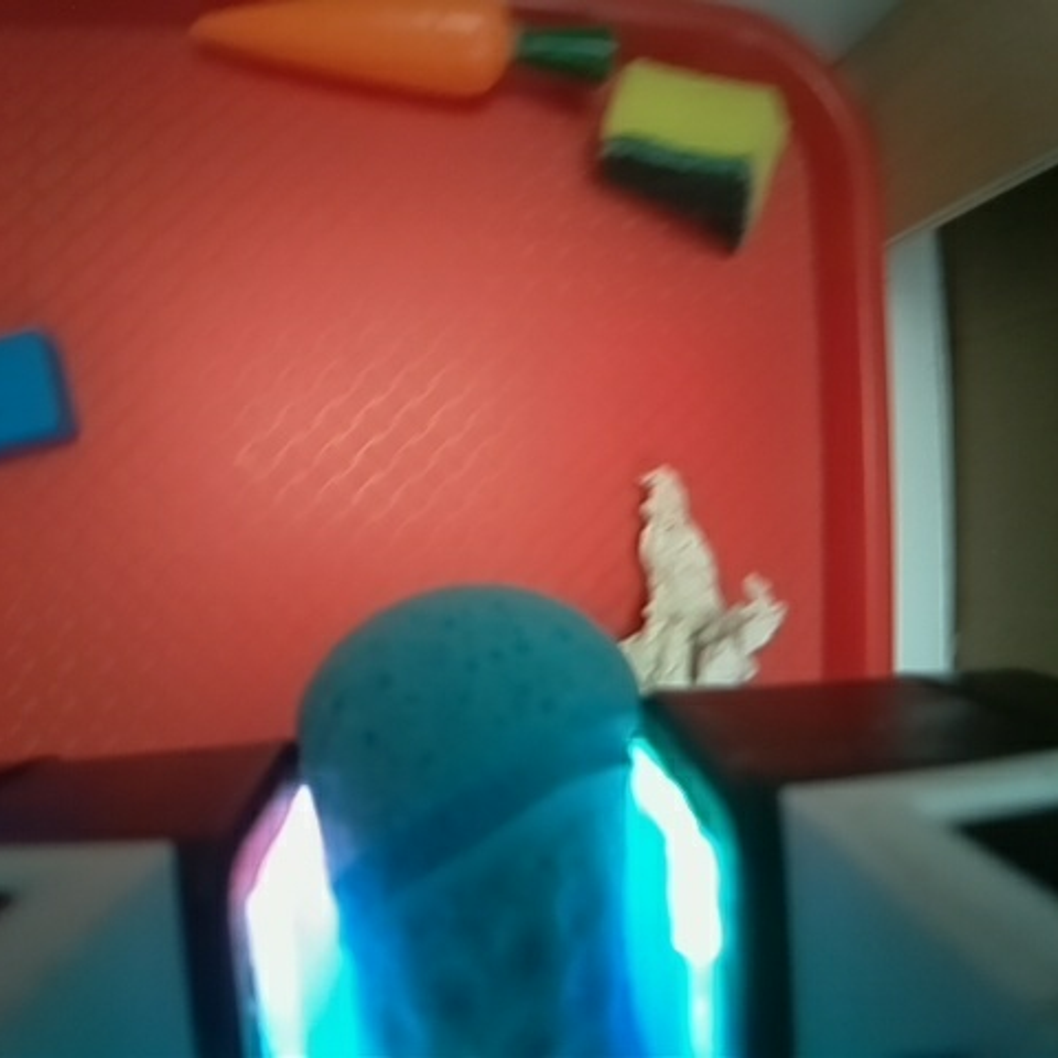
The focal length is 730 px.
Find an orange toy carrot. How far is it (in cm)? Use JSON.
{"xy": [415, 45], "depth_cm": 22.1}
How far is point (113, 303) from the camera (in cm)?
21.8
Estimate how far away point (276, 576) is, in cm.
22.6
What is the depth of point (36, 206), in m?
0.214
